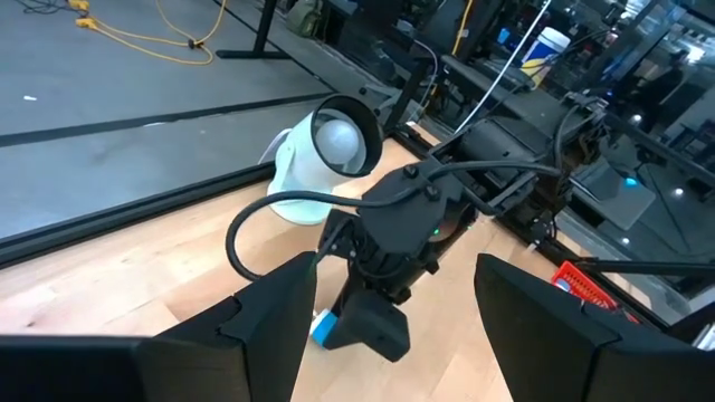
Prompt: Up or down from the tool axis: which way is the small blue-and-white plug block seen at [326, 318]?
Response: Down.

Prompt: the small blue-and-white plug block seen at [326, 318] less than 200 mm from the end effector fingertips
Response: No.

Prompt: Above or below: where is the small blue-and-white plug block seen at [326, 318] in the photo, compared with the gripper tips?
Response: Below.

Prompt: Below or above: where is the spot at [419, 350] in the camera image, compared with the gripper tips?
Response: Below.

